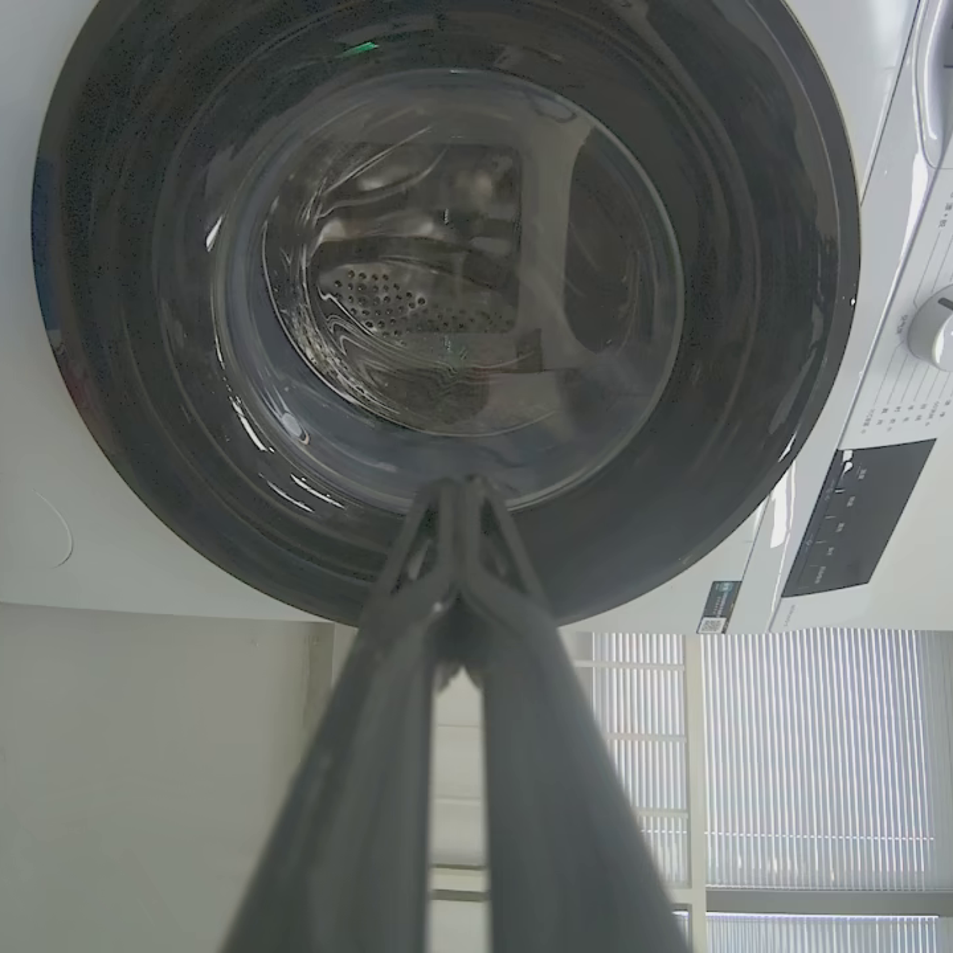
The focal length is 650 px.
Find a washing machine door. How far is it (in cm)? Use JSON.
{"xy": [178, 436], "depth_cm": 44.9}
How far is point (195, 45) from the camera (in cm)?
32.8
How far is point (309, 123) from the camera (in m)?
0.393
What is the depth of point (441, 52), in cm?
36.3
